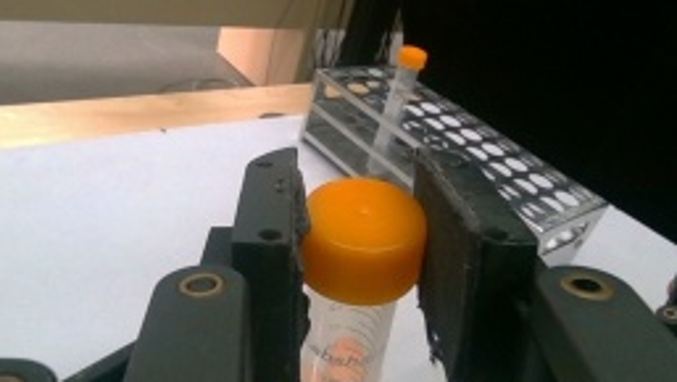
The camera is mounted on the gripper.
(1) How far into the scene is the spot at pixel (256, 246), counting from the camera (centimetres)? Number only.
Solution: 7.9
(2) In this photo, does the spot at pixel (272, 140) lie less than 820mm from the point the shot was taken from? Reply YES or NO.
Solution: YES
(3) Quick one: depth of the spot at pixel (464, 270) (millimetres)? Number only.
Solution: 82
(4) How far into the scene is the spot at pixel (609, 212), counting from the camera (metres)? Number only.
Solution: 0.603
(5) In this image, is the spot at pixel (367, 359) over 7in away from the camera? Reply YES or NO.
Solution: NO
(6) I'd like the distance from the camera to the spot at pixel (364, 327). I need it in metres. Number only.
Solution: 0.105
